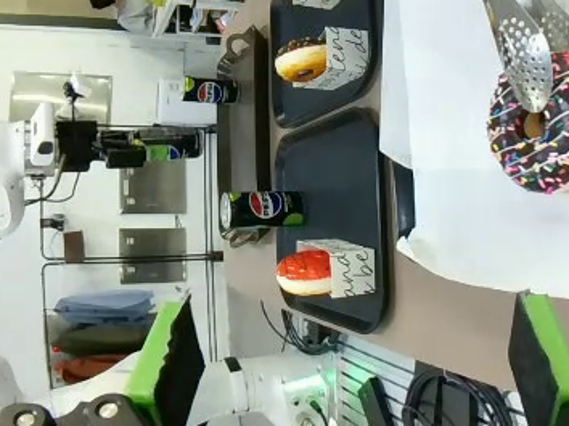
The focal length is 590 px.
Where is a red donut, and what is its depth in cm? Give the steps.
Location: (306, 270)
Opposite edges: (304, 246), (304, 294)
Span in pixels = 294 - 246 = 48 px
True span ≈ 5.4 cm
Depth = focal length × true span / span in pixels = 590 × 5.4 / 48 = 66.4 cm
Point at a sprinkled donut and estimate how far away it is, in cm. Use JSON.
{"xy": [545, 143], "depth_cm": 34.5}
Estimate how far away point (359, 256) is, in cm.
61.8
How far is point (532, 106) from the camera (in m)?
0.354
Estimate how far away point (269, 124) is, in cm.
91.6
